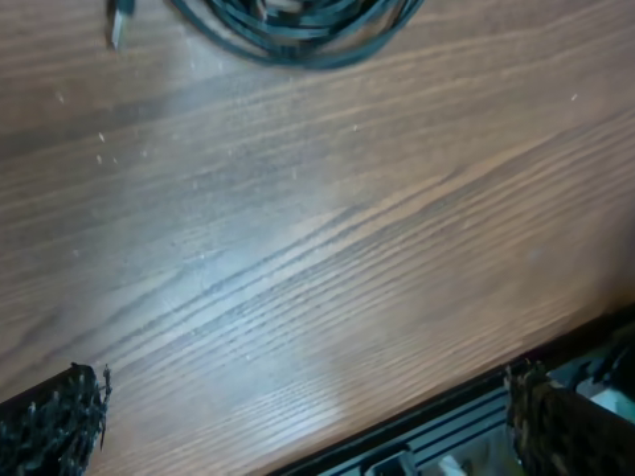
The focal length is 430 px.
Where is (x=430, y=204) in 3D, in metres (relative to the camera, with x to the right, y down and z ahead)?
(0.074, -0.022, 0.281)

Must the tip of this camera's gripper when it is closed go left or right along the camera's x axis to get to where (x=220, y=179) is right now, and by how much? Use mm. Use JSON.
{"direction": "left", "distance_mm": 49}

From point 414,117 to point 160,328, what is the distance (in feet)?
0.63

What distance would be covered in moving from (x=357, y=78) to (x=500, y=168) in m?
0.12

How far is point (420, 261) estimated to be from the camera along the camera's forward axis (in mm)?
299

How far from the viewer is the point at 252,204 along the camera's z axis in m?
0.24

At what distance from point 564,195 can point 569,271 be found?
0.258ft

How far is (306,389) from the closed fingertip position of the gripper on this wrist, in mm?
234

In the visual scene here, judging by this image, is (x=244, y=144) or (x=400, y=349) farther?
(x=400, y=349)

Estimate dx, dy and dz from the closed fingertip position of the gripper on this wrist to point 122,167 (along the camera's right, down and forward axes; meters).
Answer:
(-0.092, -0.068, 0.112)

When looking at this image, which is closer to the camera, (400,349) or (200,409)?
(200,409)

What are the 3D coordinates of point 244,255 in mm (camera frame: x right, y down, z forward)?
(-43, 10, 250)

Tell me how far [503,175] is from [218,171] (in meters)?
0.19

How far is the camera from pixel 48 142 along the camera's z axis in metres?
0.19

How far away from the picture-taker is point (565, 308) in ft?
1.26

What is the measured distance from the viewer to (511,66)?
25.7 centimetres

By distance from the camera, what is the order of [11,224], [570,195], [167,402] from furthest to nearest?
1. [570,195]
2. [167,402]
3. [11,224]

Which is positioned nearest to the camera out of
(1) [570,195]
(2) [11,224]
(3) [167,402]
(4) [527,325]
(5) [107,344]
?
(2) [11,224]

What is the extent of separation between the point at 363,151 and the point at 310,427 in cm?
21.9

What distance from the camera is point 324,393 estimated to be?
1.063ft

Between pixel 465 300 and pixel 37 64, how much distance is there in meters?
0.30

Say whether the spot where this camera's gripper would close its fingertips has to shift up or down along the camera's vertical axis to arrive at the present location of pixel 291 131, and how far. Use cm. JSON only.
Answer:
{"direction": "up", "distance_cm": 9.0}

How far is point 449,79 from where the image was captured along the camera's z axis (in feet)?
0.81

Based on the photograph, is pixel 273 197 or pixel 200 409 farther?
pixel 200 409

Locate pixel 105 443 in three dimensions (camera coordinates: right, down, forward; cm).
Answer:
(-13.8, 13.3, 27.4)

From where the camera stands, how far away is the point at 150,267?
9.19 inches

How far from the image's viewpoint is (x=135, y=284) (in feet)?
0.77
